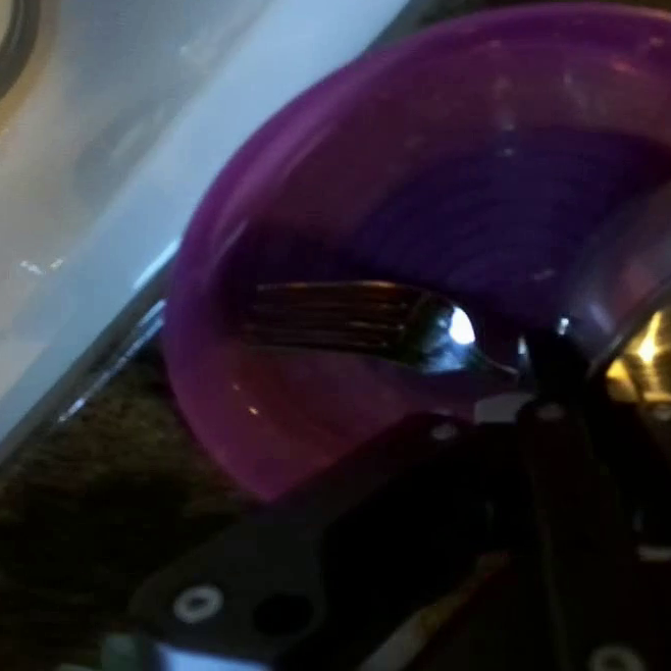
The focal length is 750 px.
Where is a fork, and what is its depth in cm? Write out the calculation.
Position in the image: (395, 322)
Edges: (382, 359), (395, 283)
Size in the image = √((395 − 382)² + (359 − 283)²) = 77 px
True size ≈ 2.3 cm
Distance from the camera = focal length × true size ÷ size in the image = 750 × 2.3 ÷ 77 = 22.4 cm
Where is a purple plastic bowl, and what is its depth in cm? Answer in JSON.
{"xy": [435, 174], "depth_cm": 19.8}
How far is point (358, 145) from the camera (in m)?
0.187
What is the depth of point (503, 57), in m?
0.176
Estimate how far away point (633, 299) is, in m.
0.147
